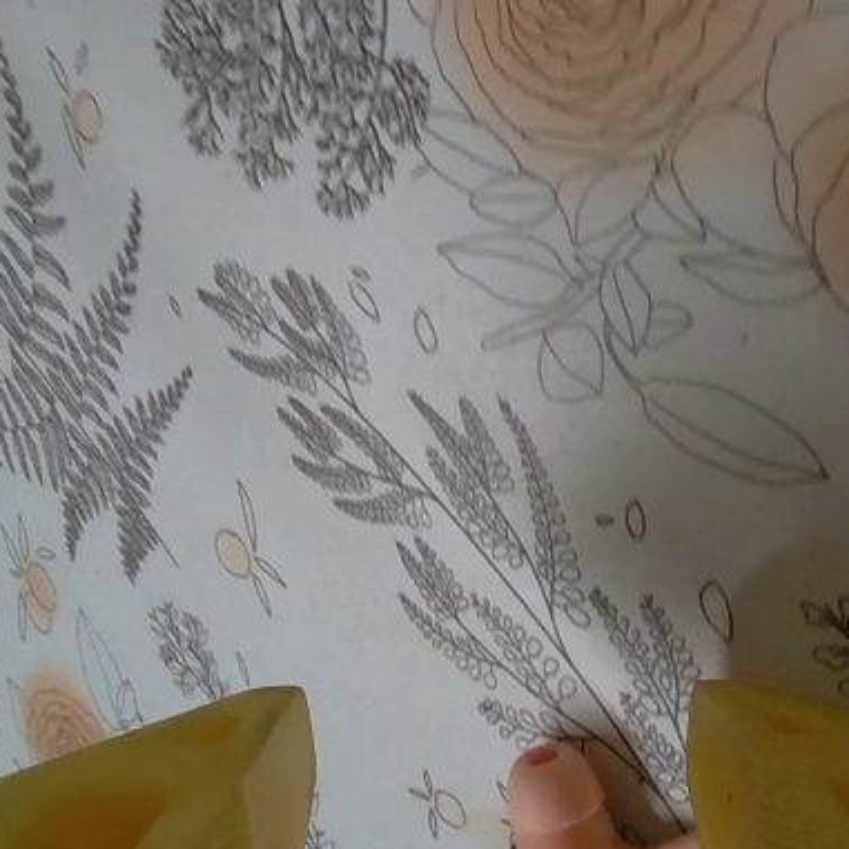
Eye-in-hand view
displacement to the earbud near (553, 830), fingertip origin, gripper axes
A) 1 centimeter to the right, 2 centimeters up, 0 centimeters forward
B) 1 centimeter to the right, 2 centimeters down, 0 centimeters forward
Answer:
B)
